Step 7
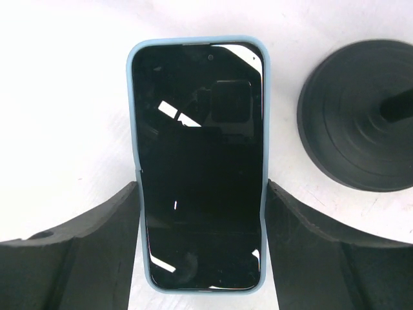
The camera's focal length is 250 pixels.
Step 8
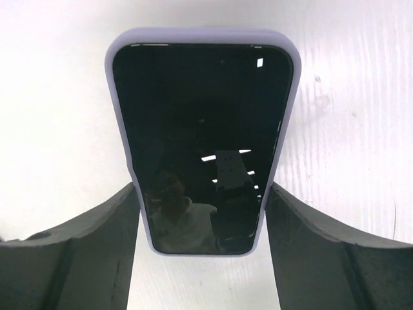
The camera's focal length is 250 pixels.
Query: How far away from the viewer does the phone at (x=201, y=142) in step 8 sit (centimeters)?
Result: ~11 centimeters
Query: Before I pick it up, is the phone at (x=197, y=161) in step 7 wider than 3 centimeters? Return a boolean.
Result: True
